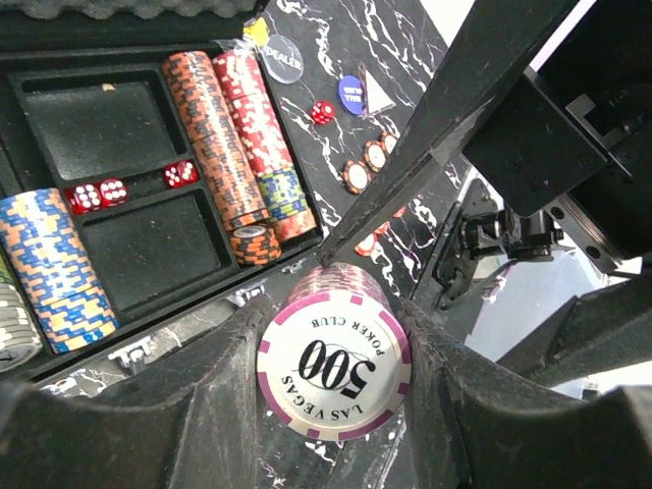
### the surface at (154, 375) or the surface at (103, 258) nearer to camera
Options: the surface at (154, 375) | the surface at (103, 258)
the surface at (154, 375)

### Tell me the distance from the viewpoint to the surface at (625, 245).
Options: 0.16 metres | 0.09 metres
0.16 metres

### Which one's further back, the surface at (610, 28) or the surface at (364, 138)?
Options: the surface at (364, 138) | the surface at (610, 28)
the surface at (364, 138)

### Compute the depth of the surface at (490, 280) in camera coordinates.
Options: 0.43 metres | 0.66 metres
0.66 metres

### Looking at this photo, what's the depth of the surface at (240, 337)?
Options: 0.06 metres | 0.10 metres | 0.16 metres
0.10 metres

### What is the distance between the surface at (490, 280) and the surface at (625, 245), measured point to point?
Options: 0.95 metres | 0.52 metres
0.52 metres

